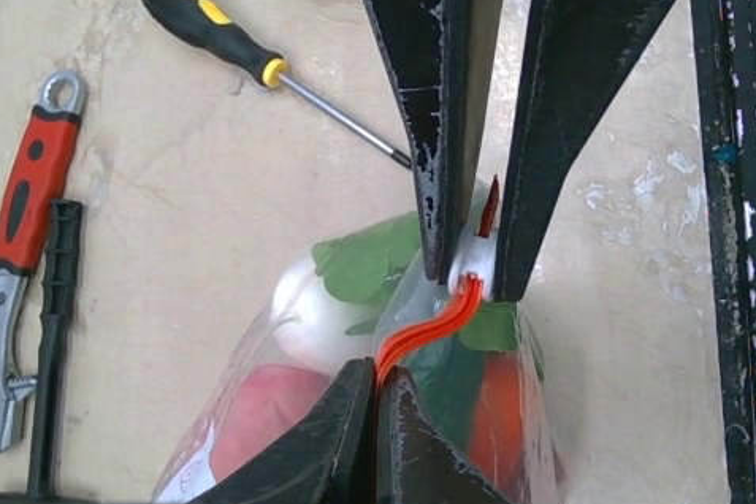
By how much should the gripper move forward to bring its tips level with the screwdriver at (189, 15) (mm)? In the gripper's forward direction, the gap from the tips to the screwdriver at (189, 15) measures 291 mm.
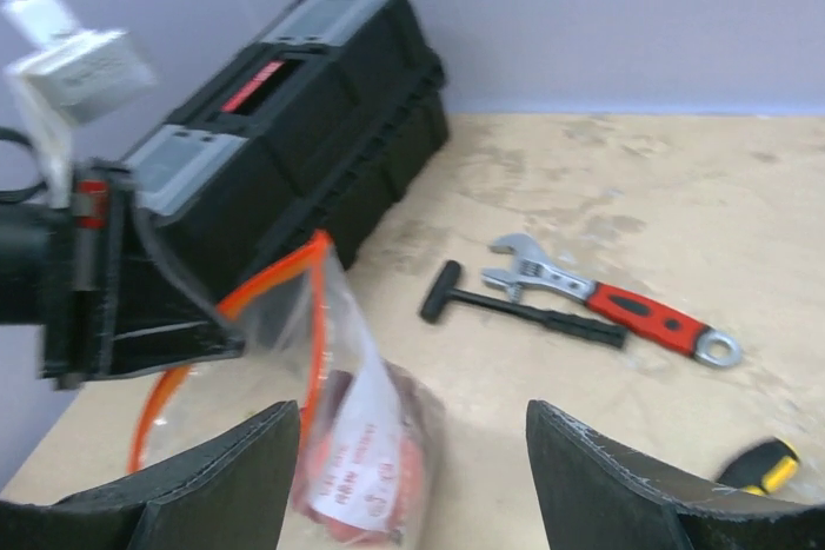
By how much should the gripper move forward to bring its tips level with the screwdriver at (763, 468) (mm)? In the gripper's forward direction, the gap from the tips to the screwdriver at (763, 468) measures 87 mm.
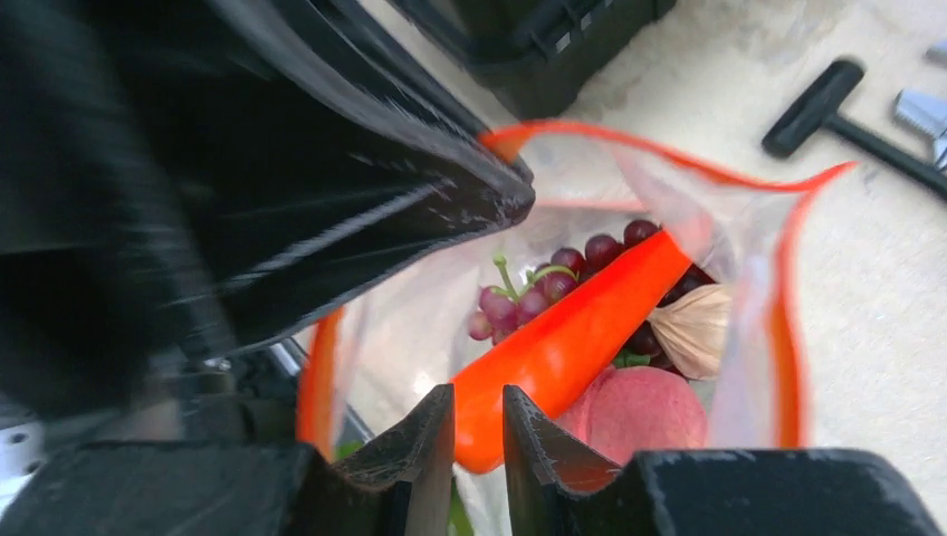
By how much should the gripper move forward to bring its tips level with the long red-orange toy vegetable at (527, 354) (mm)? In the gripper's forward direction, the gap from the tips to the long red-orange toy vegetable at (527, 354) measures 41 mm.
